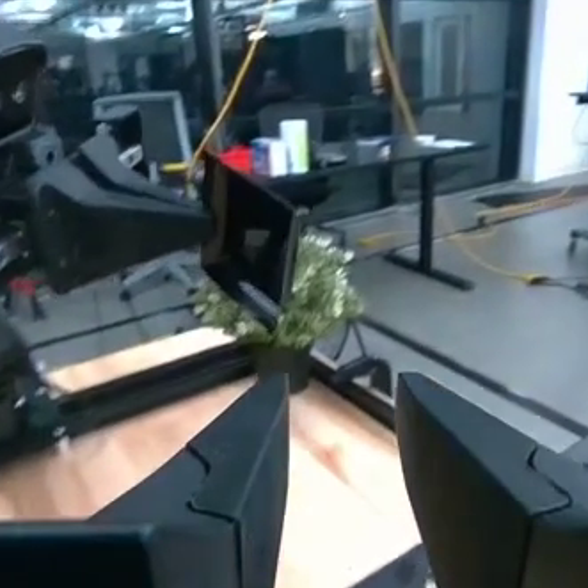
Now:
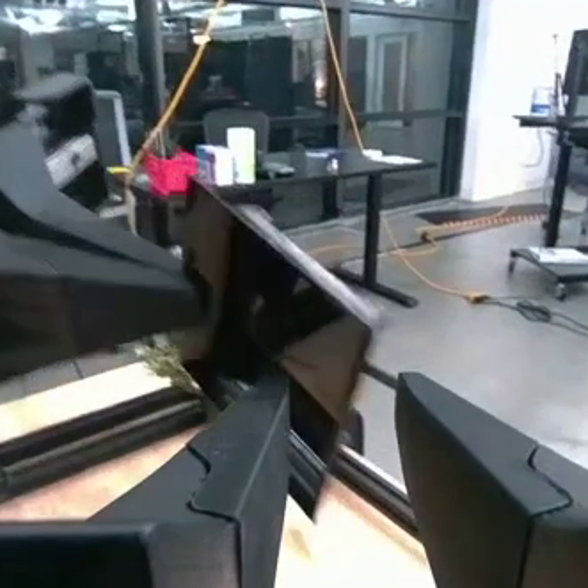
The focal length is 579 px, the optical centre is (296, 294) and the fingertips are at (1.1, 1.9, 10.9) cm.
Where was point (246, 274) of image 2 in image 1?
[241, 213]
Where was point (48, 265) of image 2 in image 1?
[128, 204]
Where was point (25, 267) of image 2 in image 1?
[116, 204]
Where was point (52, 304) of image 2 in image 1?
[129, 226]
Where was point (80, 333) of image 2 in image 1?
[143, 246]
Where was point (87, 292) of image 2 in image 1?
[149, 218]
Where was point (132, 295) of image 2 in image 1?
[173, 221]
